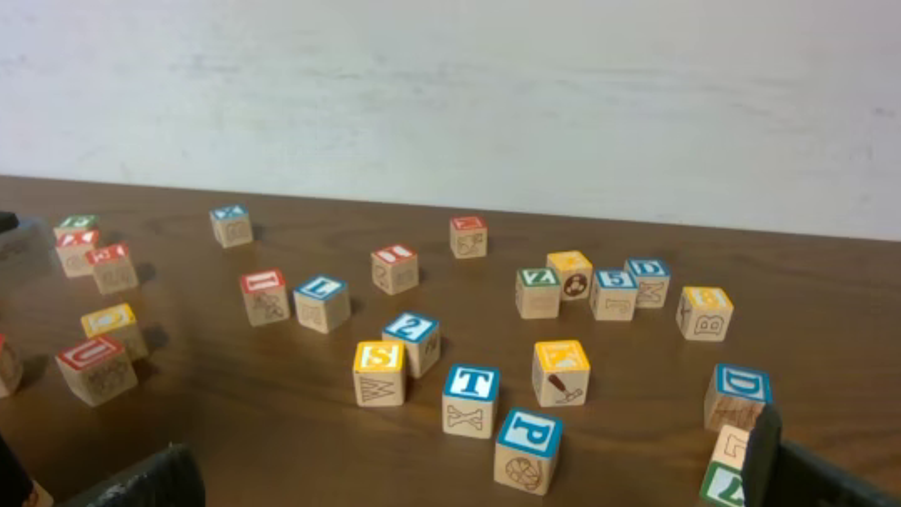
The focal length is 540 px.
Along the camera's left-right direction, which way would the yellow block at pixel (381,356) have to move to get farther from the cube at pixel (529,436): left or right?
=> left
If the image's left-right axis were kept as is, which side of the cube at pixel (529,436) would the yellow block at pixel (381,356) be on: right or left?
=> left
